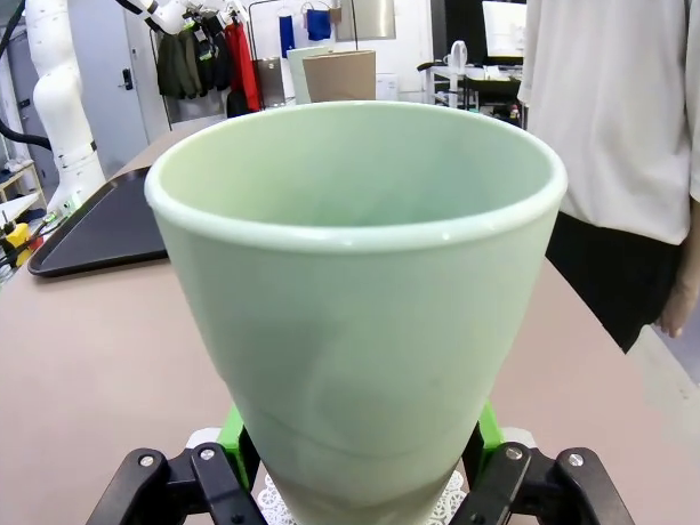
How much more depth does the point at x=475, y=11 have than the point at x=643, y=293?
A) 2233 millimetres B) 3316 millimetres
B) 3316 millimetres
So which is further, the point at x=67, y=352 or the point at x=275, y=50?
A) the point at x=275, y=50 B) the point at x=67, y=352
A) the point at x=275, y=50
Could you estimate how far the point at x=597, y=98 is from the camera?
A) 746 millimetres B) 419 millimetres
B) 419 millimetres
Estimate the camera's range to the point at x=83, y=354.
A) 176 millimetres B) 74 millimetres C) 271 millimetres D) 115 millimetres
C) 271 millimetres
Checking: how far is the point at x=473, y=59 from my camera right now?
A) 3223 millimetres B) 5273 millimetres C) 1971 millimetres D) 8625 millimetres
A) 3223 millimetres
